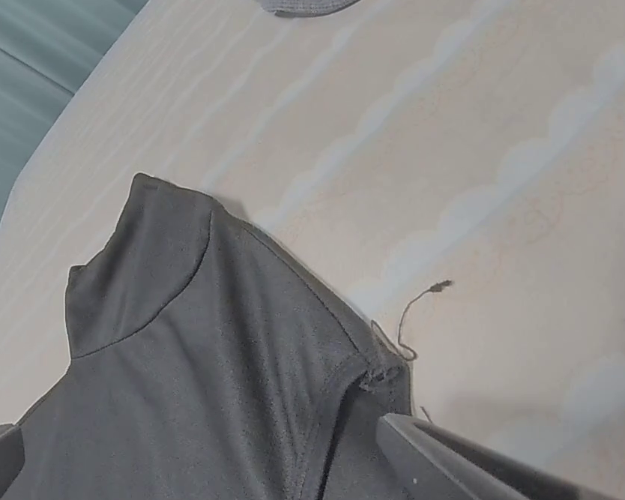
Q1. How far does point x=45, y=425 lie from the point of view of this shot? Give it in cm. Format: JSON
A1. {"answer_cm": 26.3}

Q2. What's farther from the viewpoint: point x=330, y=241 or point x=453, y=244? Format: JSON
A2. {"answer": "point x=330, y=241"}

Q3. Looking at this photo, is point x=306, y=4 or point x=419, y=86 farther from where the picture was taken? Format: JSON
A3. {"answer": "point x=306, y=4"}

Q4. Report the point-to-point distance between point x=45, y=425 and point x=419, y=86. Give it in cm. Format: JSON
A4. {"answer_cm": 37.3}

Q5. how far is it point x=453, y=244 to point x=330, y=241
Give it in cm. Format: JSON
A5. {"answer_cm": 5.8}

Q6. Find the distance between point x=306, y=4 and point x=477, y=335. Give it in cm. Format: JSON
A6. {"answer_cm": 26.4}

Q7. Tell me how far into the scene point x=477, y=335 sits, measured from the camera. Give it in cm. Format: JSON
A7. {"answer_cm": 13.4}

